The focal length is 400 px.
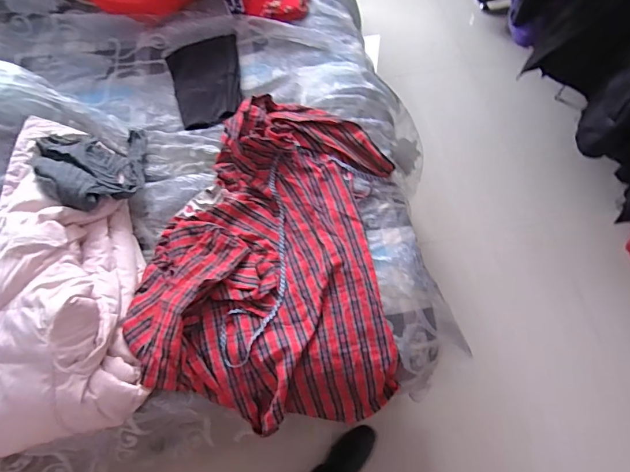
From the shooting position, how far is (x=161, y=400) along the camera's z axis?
0.706 m

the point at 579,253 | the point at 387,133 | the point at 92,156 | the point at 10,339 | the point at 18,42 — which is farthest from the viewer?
the point at 579,253

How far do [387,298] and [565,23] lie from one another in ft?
2.950

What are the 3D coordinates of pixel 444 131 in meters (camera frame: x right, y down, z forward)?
(0.503, -0.405, 1.545)

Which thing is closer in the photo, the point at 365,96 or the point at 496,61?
the point at 365,96

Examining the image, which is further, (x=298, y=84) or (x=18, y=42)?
(x=18, y=42)

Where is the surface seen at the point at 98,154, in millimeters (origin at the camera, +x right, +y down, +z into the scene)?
(-442, -166, 835)

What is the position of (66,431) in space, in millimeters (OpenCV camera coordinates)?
(-390, 308, 643)

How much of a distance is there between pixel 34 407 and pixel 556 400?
1.292 m

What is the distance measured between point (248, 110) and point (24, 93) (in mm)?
465

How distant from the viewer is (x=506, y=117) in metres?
1.480

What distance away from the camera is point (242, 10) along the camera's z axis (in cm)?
112.4

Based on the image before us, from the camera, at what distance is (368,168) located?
33.69 inches

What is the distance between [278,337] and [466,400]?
2.420 feet

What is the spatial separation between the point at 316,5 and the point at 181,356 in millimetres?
977

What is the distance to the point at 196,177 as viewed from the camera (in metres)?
0.898

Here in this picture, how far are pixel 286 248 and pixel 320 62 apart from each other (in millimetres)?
515

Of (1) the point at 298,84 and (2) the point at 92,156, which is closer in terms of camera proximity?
(2) the point at 92,156

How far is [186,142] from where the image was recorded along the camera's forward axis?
94.2cm

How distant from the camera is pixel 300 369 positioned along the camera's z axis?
70.0cm

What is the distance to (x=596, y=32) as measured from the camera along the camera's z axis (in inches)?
38.78

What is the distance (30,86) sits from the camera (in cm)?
85.6

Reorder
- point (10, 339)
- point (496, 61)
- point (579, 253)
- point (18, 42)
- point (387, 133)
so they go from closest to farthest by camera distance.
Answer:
point (10, 339) < point (387, 133) < point (18, 42) < point (579, 253) < point (496, 61)
